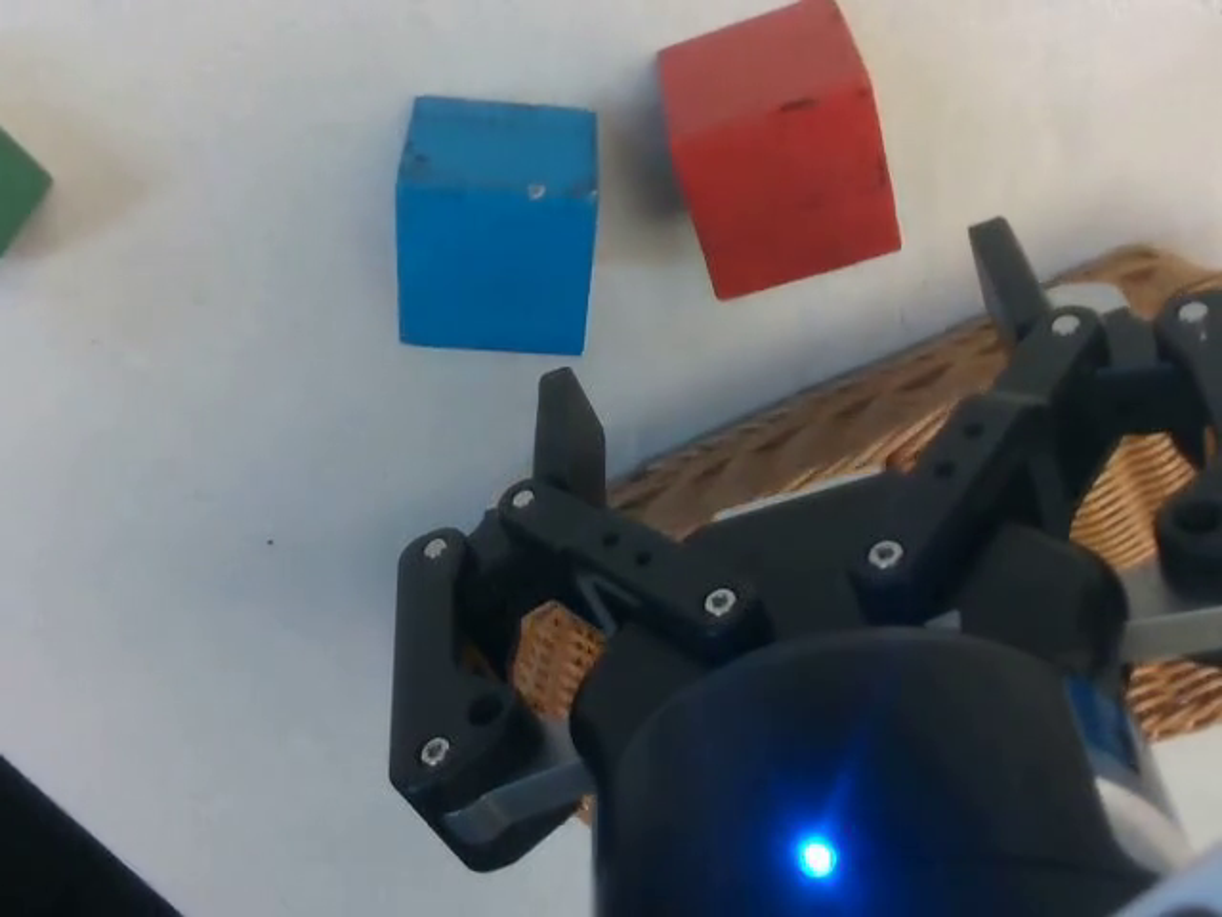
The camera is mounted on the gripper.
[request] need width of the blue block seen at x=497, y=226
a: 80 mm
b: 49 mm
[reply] b
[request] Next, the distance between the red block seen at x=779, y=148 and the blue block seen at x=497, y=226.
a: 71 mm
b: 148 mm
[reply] a
